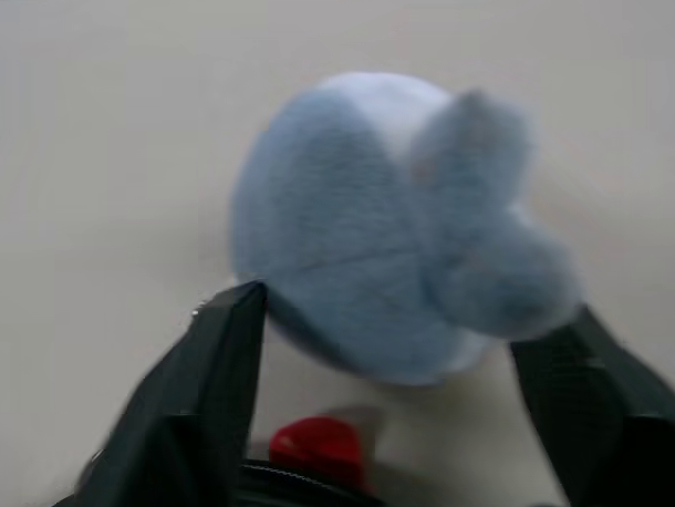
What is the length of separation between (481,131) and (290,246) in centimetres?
4.5

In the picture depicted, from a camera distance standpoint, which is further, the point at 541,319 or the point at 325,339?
the point at 325,339

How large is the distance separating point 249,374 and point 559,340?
5.8cm

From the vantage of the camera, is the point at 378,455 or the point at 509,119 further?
the point at 378,455

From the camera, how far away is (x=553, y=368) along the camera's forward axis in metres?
0.08

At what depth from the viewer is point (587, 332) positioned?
73mm

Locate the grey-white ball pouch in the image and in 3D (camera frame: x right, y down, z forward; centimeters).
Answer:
(388, 227), at (0.9, -0.5, 8.0)

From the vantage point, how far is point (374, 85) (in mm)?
95

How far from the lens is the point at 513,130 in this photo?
0.227 feet

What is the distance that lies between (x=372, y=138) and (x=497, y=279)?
0.04m

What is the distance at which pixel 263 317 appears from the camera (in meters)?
0.10

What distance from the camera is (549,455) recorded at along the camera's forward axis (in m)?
0.08

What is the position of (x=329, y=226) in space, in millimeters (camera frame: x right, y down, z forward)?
(-2, -5, 87)

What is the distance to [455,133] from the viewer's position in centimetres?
7.0

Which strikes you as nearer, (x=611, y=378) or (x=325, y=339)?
(x=611, y=378)

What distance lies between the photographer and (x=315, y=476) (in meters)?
0.10

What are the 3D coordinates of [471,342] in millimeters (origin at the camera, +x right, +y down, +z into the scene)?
(25, 17, 82)

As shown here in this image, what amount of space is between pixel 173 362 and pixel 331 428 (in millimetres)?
57
